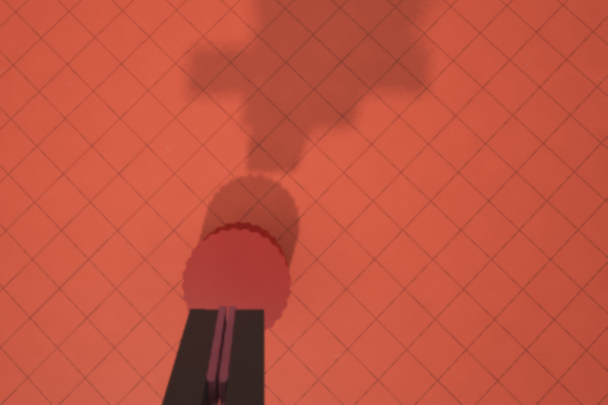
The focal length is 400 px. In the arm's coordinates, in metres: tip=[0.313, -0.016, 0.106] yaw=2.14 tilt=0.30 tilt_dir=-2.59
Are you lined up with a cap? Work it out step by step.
Cap: pixel (238, 272)
Going straight down, the gripper lands at: (236, 289)
Offset right in the image ≈ 0.001 m
Offset up in the image ≈ 0.007 m
Image right, in the arm's axes = (cos(yaw), sin(yaw)) = (cos(2.14), sin(2.14)) = (-0.539, 0.842)
Image up, in the arm's axes = (-sin(yaw), cos(yaw)) = (-0.842, -0.539)
Move = offset right * image right + offset up * image up = 0.001 * (-0.539, 0.842) + 0.007 * (-0.842, -0.539) = (-0.006, -0.003) m
New position = tip + move = (0.313, -0.016) + (-0.006, -0.003) = (0.307, -0.019) m
Length of the move = sqrt((-0.006)^2 + (-0.003)^2) = 0.007 m
Lined up (within 0.02 m)? 0.007 < 0.02, so yes
